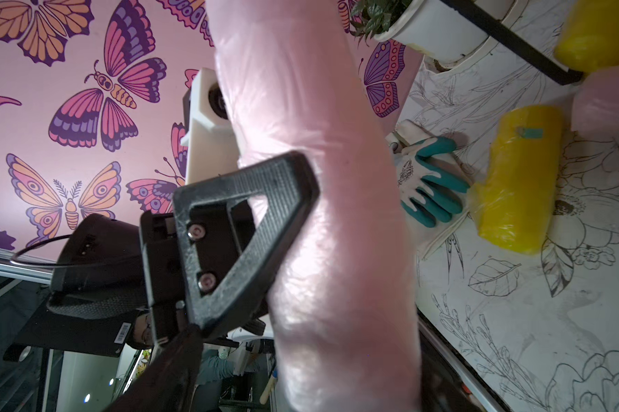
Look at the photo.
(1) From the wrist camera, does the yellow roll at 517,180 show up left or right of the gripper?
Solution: Going by the photo, right.
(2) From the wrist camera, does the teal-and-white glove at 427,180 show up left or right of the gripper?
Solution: Going by the photo, right.
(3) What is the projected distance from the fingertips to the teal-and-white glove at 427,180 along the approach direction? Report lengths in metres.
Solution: 0.277 meters more.
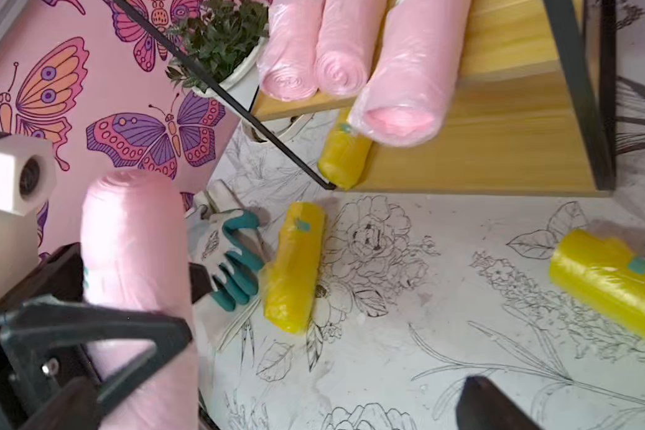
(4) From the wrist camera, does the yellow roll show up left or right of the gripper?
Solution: Going by the photo, right.
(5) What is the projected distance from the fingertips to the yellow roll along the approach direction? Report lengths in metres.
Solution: 0.393 meters more.
